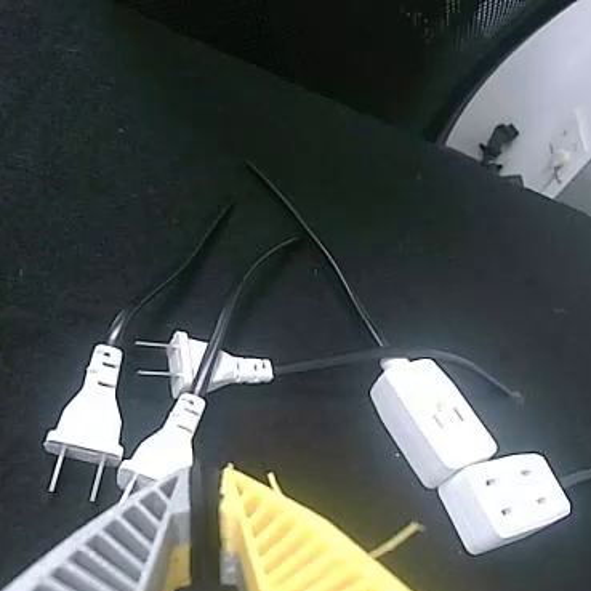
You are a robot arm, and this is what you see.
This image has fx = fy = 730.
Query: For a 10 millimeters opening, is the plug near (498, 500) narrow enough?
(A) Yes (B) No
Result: B
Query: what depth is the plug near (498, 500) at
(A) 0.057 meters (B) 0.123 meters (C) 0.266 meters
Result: C
